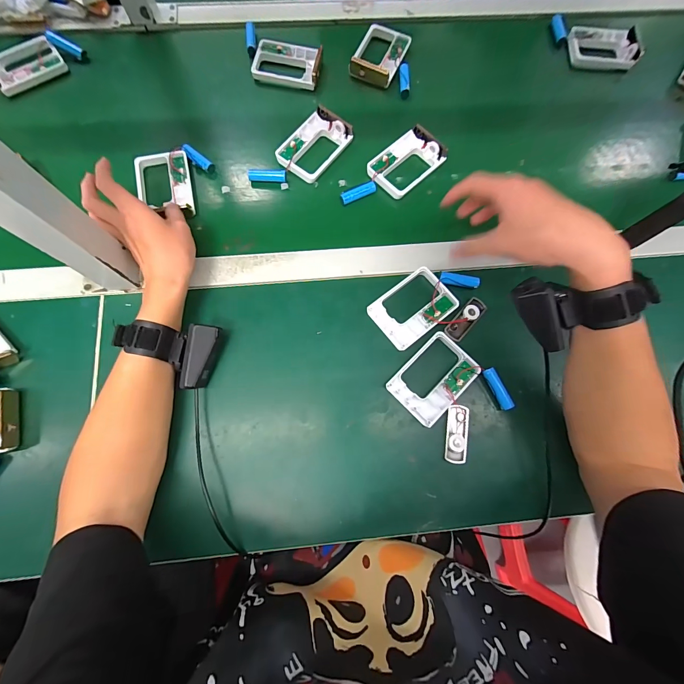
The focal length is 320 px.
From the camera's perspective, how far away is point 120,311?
388 millimetres

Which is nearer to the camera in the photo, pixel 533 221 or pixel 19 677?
pixel 19 677

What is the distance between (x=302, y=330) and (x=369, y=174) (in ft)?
0.789

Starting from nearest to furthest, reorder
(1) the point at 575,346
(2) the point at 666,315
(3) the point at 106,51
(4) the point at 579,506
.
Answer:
(1) the point at 575,346, (4) the point at 579,506, (3) the point at 106,51, (2) the point at 666,315

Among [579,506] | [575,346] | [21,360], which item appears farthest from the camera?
[21,360]

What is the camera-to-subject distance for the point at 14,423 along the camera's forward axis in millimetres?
347

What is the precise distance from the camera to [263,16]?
0.537 metres

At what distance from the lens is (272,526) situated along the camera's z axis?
0.342 metres

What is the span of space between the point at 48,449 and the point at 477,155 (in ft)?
3.144

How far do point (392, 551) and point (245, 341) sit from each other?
27.6cm

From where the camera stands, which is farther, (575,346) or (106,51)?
(106,51)

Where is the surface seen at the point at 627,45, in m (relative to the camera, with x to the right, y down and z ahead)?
(0.465, -0.483, 0.523)

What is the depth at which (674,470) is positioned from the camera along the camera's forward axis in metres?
0.276

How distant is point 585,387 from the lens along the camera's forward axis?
0.976 ft

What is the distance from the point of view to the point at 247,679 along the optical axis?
0.204 meters

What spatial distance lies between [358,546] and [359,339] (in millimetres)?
230

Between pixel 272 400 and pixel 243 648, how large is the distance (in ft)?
0.672

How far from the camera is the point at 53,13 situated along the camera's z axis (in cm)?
50.0

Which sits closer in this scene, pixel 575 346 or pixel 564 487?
pixel 575 346

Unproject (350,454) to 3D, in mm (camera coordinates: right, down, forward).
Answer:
(9, 126, 361)

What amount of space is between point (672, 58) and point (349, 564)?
90.2cm

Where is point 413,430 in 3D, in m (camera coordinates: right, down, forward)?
(0.081, 0.100, 0.365)

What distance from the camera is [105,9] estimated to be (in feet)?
1.660
